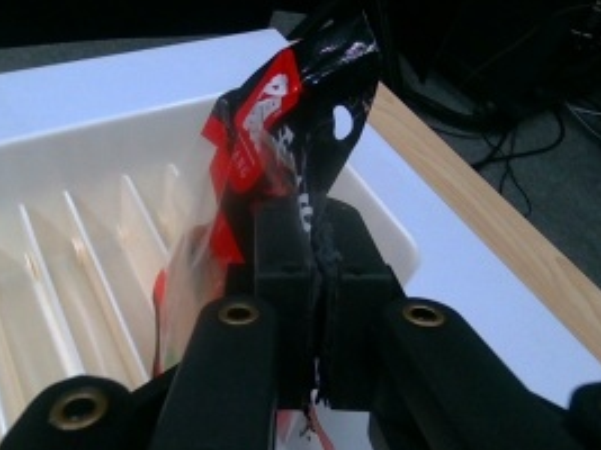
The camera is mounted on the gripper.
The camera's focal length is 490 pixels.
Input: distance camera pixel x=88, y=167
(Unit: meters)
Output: Its depth is about 0.226 meters.
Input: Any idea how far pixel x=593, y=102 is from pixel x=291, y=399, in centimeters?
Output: Looks like 203.6 centimeters.
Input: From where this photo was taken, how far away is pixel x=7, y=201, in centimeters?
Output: The depth is 21.2 centimeters.
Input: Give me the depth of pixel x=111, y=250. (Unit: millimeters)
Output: Pixel x=111, y=250 sits about 270 millimeters away.
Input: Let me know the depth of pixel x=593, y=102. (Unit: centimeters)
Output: 179.0 centimeters.
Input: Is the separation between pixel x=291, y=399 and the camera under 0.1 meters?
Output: yes
